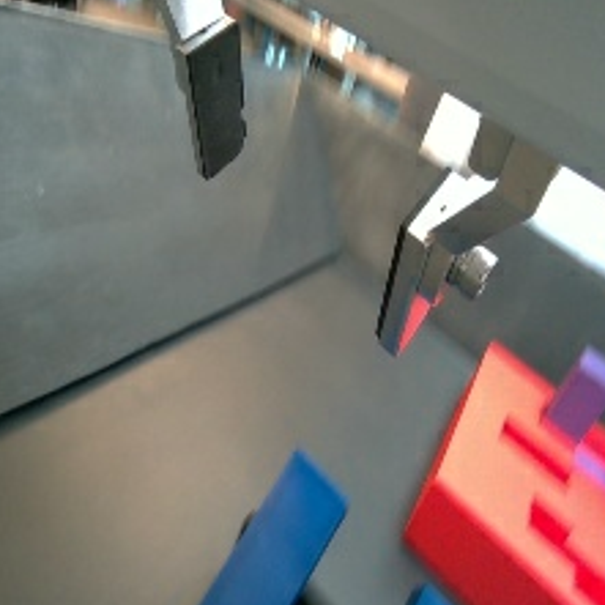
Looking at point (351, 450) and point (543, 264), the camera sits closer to point (351, 450).
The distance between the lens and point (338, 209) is 0.627 metres.
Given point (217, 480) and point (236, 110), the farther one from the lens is point (217, 480).
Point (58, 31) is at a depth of 0.322 metres.
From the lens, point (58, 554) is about 0.217 metres away.
